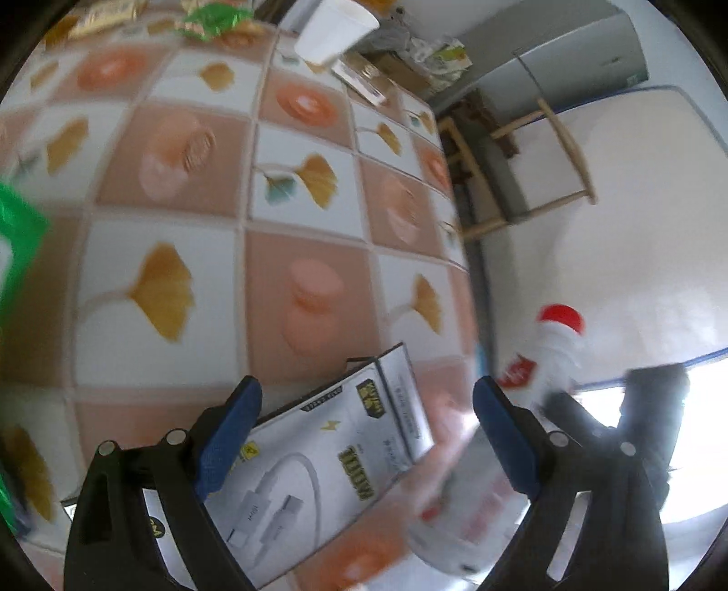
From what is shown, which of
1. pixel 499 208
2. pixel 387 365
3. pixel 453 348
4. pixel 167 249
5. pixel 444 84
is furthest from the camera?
pixel 444 84

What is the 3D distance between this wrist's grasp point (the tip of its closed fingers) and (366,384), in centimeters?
2.6

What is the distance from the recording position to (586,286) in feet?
3.174

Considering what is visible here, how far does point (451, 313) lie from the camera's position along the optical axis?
0.867 feet

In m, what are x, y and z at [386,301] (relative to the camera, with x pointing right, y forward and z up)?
(0.018, 0.213, 0.003)

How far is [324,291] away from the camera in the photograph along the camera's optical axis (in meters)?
0.180

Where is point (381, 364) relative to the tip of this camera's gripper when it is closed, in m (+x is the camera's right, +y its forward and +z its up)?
(0.011, 0.034, -0.001)

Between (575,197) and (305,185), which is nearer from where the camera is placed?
(305,185)

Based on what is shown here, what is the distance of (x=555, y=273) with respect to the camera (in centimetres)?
107.6

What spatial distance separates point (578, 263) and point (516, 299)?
1.206ft

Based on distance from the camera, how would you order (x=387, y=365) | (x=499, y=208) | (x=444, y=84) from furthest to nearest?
(x=444, y=84), (x=499, y=208), (x=387, y=365)

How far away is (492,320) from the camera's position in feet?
4.201

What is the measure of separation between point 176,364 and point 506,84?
184.9 cm

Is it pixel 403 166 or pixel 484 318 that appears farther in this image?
pixel 484 318

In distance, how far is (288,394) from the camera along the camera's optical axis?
5.79 inches

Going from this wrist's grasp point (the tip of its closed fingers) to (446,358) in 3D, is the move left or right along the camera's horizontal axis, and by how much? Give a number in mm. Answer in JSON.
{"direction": "right", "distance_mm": 74}

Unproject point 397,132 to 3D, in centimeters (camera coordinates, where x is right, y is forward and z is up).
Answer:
(4.2, 29.6, 21.0)

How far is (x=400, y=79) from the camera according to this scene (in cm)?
100.2

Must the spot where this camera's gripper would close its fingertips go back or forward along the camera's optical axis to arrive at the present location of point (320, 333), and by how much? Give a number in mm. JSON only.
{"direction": "forward", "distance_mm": 40}

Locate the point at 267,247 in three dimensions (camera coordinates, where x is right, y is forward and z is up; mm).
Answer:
(-58, 161, 35)

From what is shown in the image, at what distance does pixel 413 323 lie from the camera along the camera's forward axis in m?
0.226

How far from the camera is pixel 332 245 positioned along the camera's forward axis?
0.634 feet

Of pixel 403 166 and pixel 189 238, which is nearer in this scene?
pixel 189 238

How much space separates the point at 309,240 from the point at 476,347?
205mm

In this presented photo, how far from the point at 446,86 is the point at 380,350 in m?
1.708

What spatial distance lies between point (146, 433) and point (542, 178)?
165.5cm

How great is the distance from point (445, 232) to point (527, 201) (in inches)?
50.17
